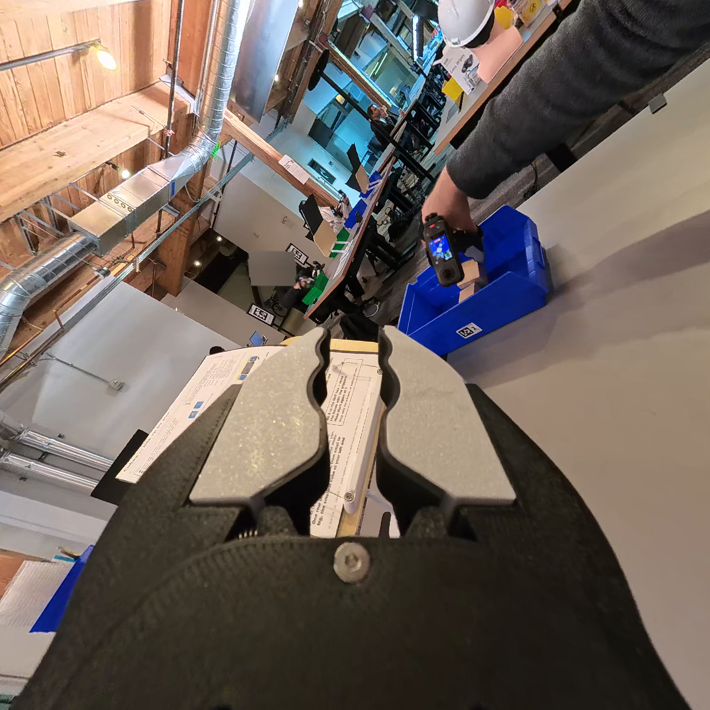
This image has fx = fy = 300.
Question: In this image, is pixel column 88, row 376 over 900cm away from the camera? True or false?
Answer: False.

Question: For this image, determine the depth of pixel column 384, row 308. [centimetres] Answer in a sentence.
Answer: The camera is separated from pixel column 384, row 308 by 330.7cm.

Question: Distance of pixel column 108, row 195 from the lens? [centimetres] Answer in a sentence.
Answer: The distance from the camera to pixel column 108, row 195 is 297.2cm.

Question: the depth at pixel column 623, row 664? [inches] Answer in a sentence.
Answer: Measured from the camera, pixel column 623, row 664 is 1.6in away.

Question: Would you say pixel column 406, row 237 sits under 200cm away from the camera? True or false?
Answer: False.

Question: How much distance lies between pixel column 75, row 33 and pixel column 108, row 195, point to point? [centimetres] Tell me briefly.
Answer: Straight-line distance, pixel column 75, row 33 to pixel column 108, row 195: 118.8cm.

